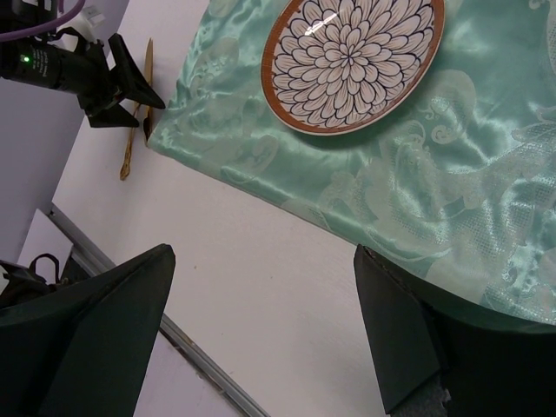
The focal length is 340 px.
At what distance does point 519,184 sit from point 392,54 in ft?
0.601

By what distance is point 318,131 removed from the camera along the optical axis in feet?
1.196

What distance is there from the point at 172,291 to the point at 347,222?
0.923 ft

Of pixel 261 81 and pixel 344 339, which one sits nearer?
pixel 344 339

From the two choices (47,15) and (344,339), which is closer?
(344,339)

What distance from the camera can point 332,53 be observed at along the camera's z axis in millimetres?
399

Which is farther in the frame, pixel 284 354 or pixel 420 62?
pixel 284 354

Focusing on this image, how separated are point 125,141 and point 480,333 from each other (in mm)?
658

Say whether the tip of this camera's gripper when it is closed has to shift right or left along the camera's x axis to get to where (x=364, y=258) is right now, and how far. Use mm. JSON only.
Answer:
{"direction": "right", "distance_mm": 41}

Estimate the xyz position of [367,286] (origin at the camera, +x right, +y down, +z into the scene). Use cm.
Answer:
(3.4, 2.8, 13.1)

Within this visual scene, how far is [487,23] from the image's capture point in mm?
315

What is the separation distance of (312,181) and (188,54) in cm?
33.4

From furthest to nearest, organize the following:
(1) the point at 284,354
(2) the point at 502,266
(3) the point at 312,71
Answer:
(3) the point at 312,71 > (1) the point at 284,354 > (2) the point at 502,266

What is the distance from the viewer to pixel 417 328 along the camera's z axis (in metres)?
0.084

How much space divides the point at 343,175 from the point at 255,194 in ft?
0.384

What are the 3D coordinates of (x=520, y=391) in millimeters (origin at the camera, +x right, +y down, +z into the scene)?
(38, 28, 53)

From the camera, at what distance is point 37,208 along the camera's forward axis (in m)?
0.760

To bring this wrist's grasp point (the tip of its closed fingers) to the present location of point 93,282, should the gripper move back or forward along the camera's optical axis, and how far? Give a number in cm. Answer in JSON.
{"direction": "back", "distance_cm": 5.3}

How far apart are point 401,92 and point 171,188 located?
356 mm

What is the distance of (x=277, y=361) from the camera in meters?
0.383

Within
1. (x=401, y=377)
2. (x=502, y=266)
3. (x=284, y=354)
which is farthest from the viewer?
(x=284, y=354)

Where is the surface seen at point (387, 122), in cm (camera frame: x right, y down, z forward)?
(11.3, -9.5, 35.3)

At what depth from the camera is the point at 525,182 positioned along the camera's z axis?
282mm

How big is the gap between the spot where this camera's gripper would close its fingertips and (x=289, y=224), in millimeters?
254

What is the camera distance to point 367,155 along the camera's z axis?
35.9cm

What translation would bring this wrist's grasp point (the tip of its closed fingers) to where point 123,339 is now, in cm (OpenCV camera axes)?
(-4.0, 2.1, -4.9)

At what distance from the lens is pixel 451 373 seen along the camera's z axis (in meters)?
0.068
